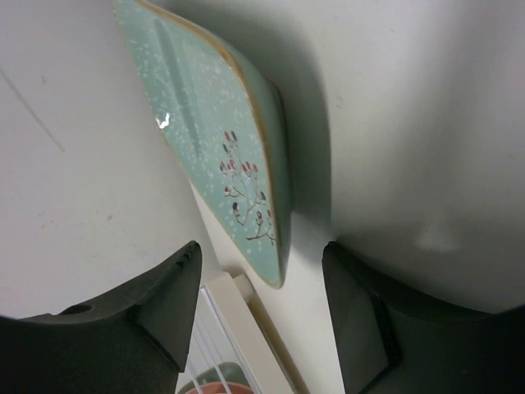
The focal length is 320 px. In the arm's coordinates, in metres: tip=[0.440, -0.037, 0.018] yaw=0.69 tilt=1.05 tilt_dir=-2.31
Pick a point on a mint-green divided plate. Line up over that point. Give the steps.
Mint-green divided plate: pixel (216, 107)
Spot straight below the gripper: (314, 221)
Offset right in the picture ≈ -0.086 m
Offset up in the picture ≈ 0.014 m
Picture right, in the arm's axes = (cos(yaw), sin(yaw)) = (cos(0.69), sin(0.69)) = (0.771, 0.637)
Picture up, in the arm's axes = (-sin(yaw), cos(yaw)) = (-0.637, 0.771)
Move = offset right × picture right + offset up × picture up = -0.086 × (0.771, 0.637) + 0.014 × (-0.637, 0.771) = (-0.075, -0.044) m
New position = tip + move = (0.440, -0.037) + (-0.075, -0.044) = (0.365, -0.081) m
Distance to move = √((-0.075)² + (-0.044)²) = 0.087 m
Already lined up (within 0.02 m)? 0.087 ≥ 0.02, so no
